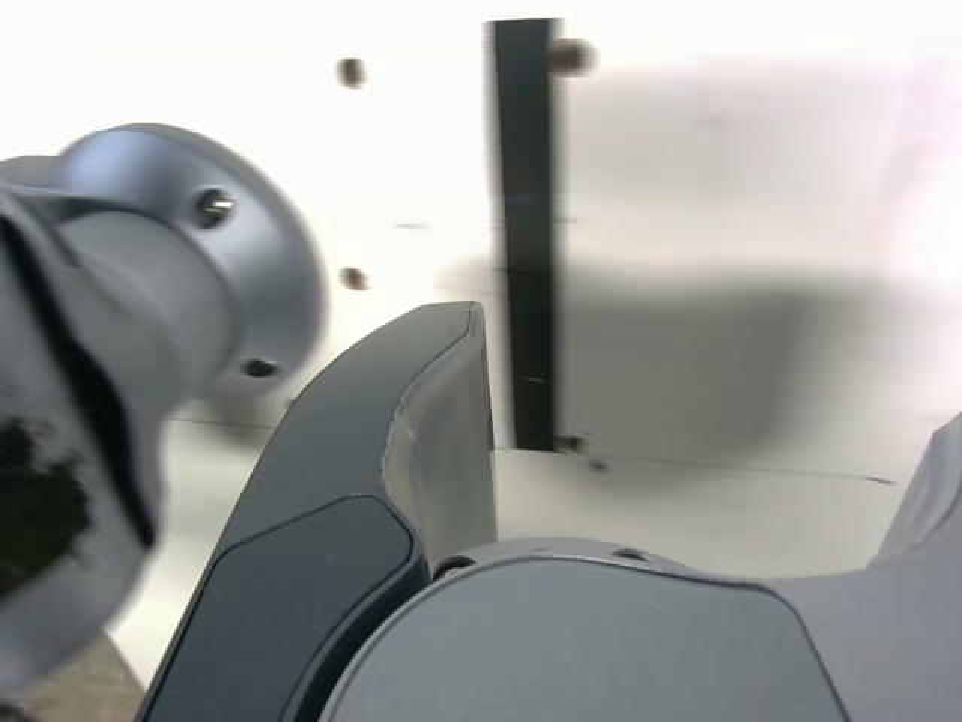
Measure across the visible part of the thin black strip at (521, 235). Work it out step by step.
Physical size: about 1.5 cm
Opposite edges: (504, 235), (552, 235)
Size in the image = 552 - 504 = 48 px
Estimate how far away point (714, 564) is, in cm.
25.1
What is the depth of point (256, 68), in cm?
17.5
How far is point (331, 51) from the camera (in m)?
0.17
